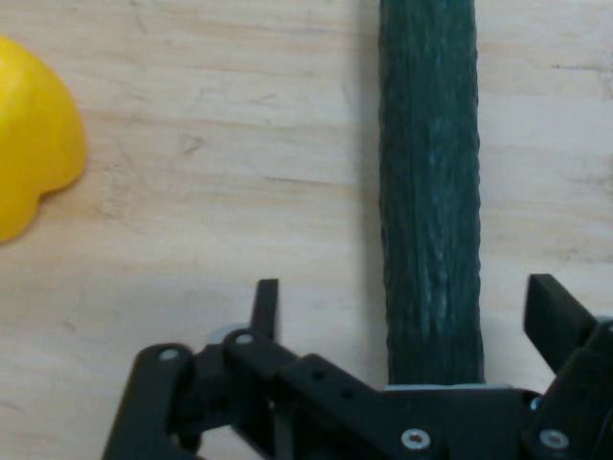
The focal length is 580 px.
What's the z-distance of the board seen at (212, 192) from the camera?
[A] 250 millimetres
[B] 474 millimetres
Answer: [A]
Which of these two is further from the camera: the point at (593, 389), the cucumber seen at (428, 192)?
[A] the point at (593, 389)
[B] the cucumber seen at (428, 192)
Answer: [B]
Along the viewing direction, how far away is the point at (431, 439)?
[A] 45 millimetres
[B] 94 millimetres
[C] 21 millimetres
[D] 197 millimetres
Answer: [B]
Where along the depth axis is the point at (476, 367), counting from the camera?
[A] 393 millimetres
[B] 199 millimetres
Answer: [B]
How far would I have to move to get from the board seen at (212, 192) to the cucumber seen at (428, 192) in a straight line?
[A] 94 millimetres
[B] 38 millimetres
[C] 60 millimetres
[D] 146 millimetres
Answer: [A]
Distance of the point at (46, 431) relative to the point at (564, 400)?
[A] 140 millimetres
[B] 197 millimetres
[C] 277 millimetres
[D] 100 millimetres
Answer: [B]
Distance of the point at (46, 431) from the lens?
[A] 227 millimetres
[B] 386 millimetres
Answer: [A]
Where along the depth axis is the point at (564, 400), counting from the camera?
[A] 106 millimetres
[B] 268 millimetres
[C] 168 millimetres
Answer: [A]
